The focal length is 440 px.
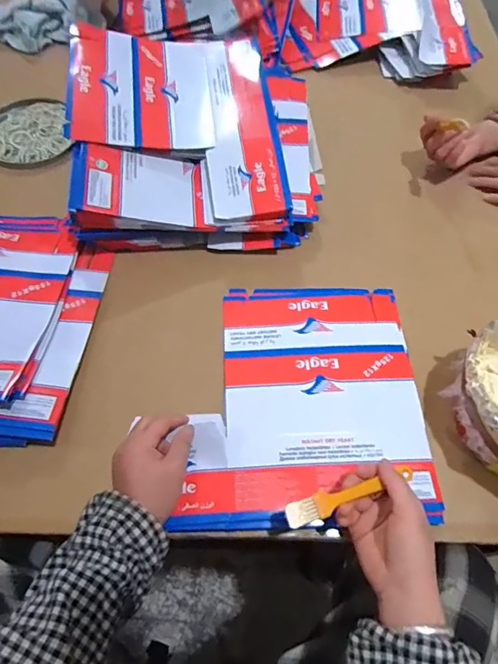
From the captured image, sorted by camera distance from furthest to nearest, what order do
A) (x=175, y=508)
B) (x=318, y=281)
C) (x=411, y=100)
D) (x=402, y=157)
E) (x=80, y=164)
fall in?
1. (x=411, y=100)
2. (x=402, y=157)
3. (x=318, y=281)
4. (x=80, y=164)
5. (x=175, y=508)

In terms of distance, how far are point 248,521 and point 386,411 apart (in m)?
0.20

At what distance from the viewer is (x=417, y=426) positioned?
0.52 meters

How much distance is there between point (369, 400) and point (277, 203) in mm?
291

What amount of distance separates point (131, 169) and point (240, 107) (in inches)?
7.64

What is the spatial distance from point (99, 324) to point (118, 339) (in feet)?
0.10

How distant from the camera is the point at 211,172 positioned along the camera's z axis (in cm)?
62.0

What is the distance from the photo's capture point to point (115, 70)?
2.162 ft

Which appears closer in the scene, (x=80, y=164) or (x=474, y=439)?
(x=474, y=439)

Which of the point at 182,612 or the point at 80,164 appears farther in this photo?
the point at 182,612

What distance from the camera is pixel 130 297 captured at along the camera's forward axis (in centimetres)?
62.0

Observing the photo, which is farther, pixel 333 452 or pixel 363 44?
pixel 363 44

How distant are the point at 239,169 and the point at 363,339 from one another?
291mm

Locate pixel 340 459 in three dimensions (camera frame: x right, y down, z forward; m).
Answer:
(0.102, 0.142, 0.494)

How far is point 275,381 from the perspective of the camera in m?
0.55

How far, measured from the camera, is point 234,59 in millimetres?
710

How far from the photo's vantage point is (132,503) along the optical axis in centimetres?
40.6

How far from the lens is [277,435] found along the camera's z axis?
20.00 inches

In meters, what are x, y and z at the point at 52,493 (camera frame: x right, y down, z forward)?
(-0.228, 0.187, 0.517)

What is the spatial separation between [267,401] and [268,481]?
0.305 ft

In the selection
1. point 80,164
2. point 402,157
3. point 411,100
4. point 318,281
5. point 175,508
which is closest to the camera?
point 175,508

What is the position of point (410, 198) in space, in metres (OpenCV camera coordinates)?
(0.265, -0.218, 0.721)

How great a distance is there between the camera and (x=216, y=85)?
26.76 inches
